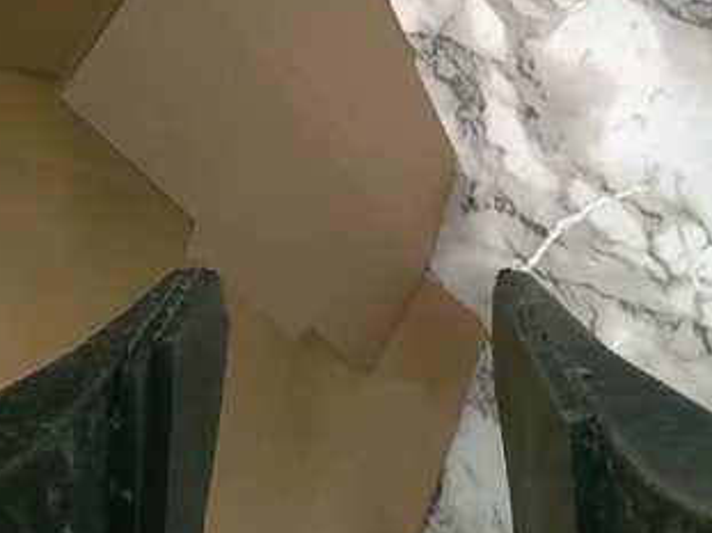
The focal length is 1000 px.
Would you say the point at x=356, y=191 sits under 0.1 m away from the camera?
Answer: No
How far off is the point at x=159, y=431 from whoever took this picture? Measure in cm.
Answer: 10.9 cm
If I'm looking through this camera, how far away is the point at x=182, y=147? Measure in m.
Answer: 0.158 m
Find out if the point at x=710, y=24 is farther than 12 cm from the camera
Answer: Yes
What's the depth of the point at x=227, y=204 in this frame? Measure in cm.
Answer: 17.3 cm
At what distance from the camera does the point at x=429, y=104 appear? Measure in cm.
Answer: 22.5 cm
